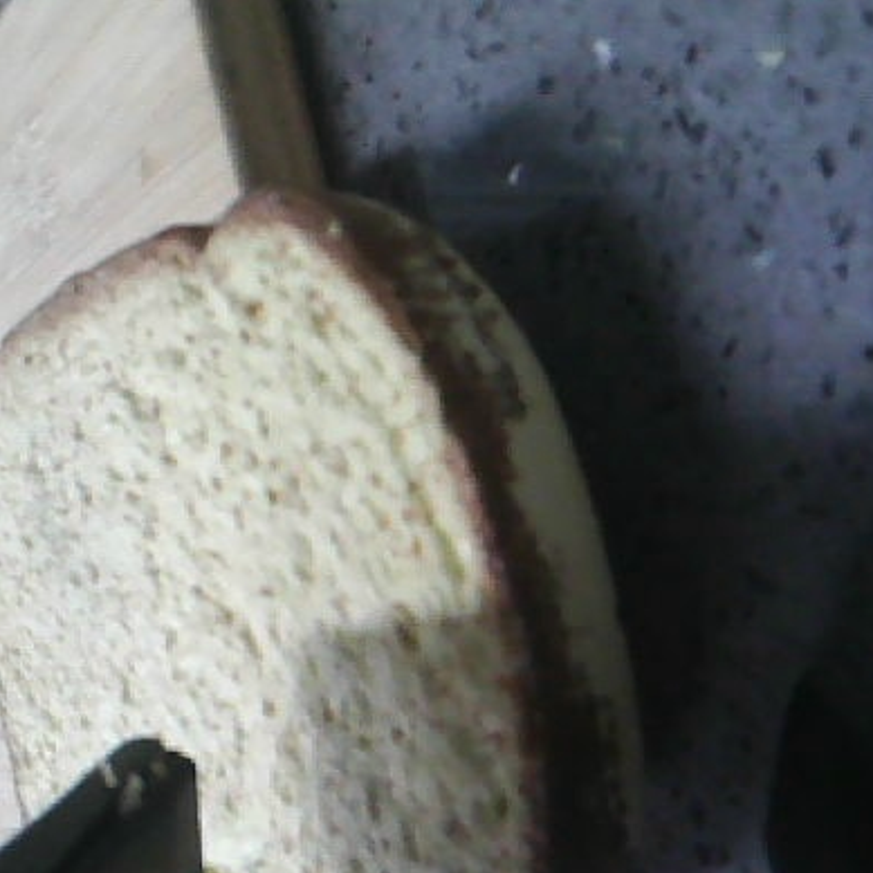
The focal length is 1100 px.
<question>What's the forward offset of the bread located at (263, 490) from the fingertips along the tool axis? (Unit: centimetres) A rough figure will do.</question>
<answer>The bread located at (263, 490) is 3 cm ahead.</answer>
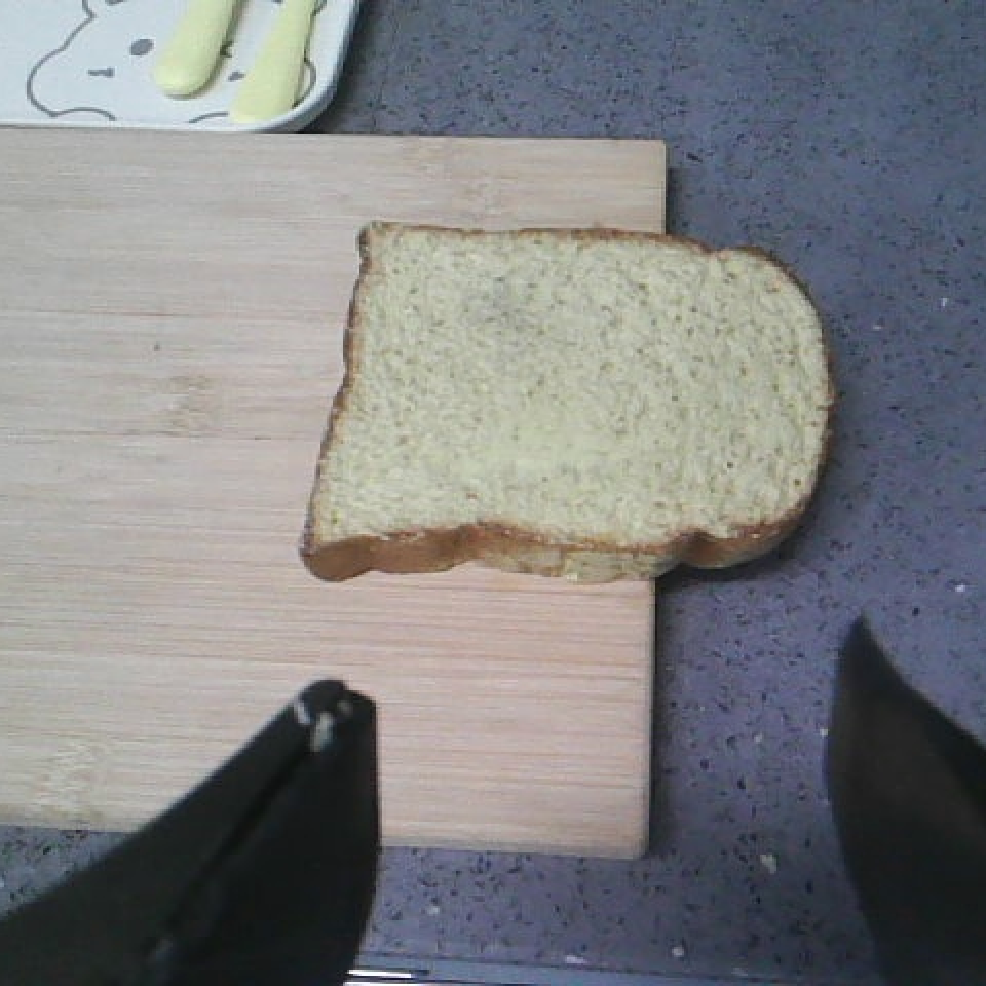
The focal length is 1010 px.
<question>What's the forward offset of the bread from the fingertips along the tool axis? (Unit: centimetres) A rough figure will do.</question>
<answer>The bread is 18 cm ahead.</answer>
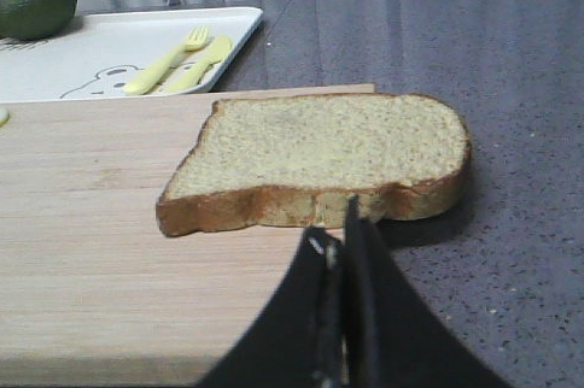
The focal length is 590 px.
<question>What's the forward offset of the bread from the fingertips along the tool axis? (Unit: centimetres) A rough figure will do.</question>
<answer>The bread is 16 cm ahead.</answer>
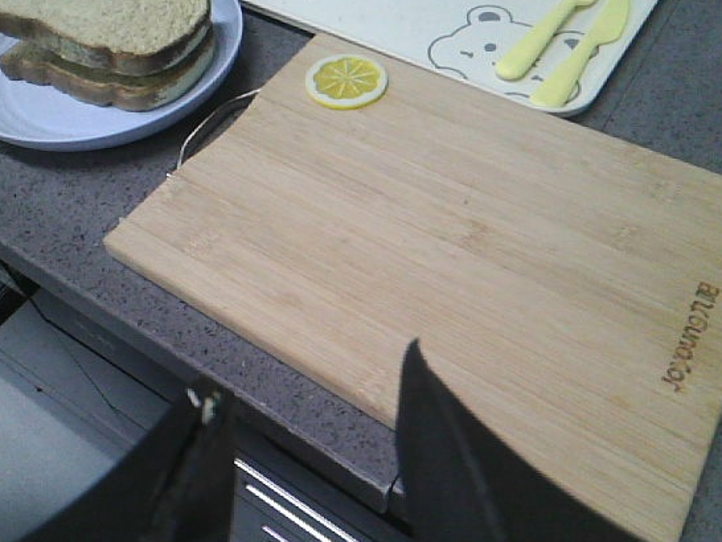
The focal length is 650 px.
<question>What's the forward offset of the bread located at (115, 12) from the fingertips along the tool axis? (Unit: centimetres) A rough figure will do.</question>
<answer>The bread located at (115, 12) is 39 cm ahead.</answer>
